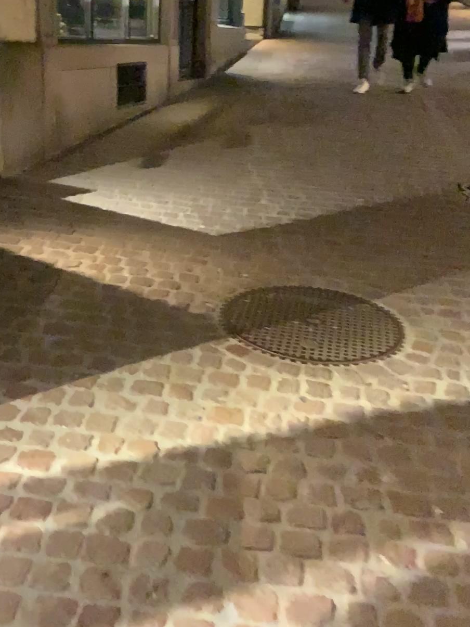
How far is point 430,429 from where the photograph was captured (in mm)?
2523

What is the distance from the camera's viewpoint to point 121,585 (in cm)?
183

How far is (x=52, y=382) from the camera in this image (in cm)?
261

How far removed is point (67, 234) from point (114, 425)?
1677mm

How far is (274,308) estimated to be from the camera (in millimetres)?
3258

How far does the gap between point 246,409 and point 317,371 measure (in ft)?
1.21

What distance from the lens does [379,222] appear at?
4.38 meters

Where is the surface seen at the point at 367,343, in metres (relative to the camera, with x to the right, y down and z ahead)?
(0.48, 0.11, 3.03)

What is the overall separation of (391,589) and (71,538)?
2.46ft

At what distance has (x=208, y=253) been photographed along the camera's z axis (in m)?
3.77

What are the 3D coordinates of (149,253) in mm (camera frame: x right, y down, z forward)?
(-385, -268, 3711)

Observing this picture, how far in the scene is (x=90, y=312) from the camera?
3.10m

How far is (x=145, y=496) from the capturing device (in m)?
2.13

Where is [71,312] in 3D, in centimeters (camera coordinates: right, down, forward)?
(-61, 0, 309)

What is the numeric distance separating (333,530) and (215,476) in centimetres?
36

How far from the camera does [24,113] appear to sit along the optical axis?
4.88 meters
